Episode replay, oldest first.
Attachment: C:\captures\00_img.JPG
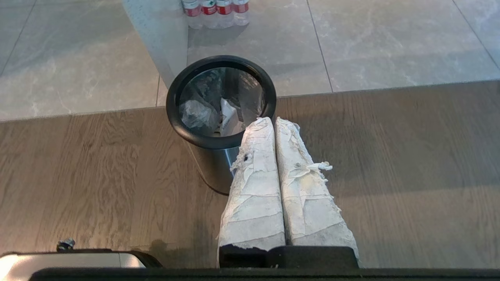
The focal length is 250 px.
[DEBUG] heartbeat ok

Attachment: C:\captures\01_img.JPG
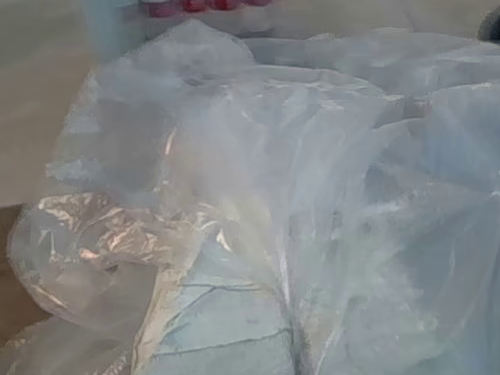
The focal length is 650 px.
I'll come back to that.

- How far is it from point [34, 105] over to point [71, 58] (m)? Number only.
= 0.138
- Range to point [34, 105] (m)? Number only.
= 1.128
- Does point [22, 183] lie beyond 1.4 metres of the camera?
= no
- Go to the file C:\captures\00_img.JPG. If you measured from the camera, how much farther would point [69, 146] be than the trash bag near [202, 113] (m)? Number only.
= 0.291
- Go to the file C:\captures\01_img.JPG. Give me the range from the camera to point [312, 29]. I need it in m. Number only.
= 1.227
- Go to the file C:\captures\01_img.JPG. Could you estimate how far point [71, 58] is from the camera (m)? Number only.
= 1.212
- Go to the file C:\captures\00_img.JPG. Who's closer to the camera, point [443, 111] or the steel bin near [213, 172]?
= steel bin near [213, 172]
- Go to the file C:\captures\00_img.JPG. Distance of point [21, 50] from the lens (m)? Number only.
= 0.995
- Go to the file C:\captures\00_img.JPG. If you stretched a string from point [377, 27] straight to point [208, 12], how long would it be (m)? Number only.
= 0.667
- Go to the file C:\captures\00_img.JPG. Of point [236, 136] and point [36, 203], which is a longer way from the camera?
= point [36, 203]
